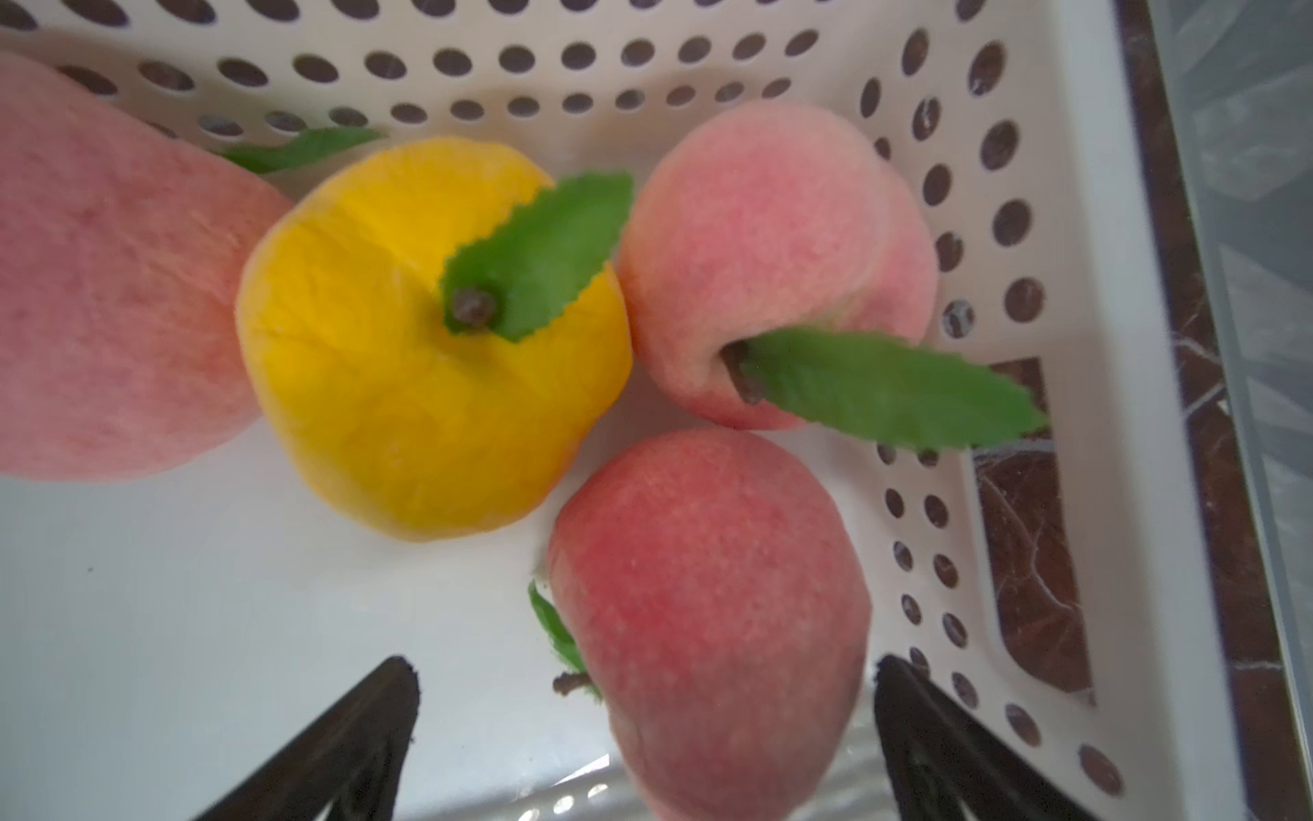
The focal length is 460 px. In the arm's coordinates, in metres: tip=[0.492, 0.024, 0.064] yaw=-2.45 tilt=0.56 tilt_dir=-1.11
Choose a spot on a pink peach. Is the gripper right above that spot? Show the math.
Pink peach: pixel (709, 603)
Spot straight below the gripper: (644, 676)
Offset right in the picture ≈ 0.010 m
Offset up in the picture ≈ 0.018 m
Picture right, in the arm's axes = (cos(yaw), sin(yaw)) = (cos(-2.45), sin(-2.45)) = (-0.770, -0.638)
Picture up, in the arm's axes = (-sin(yaw), cos(yaw)) = (0.638, -0.770)
Move = offset right × picture right + offset up × picture up = 0.010 × (-0.770, -0.638) + 0.018 × (0.638, -0.770) = (0.004, -0.020) m
Target = tip + move = (0.492, 0.024) + (0.004, -0.020) = (0.496, 0.004) m
Length of the move = √(0.004² + (-0.020)²) = 0.02040 m
Lined up (within 0.02 m)? 0.02040 ≥ 0.02, so no
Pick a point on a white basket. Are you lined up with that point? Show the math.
White basket: pixel (497, 63)
Spot straight below the gripper: (644, 676)
Offset right in the picture ≈ -0.034 m
Offset up in the picture ≈ 0.130 m
Picture right, in the arm's axes = (cos(yaw), sin(yaw)) = (cos(-2.45), sin(-2.45)) = (-0.770, -0.638)
Picture up, in the arm's axes = (-sin(yaw), cos(yaw)) = (0.638, -0.770)
Move = offset right × picture right + offset up × picture up = -0.034 × (-0.770, -0.638) + 0.130 × (0.638, -0.770) = (0.109, -0.078) m
Target = tip + move = (0.492, 0.024) + (0.109, -0.078) = (0.601, -0.054) m
Length of the move = √(0.109² + (-0.078)²) = 0.134 m
Lined up (within 0.02 m)? 0.134 ≥ 0.02, so no
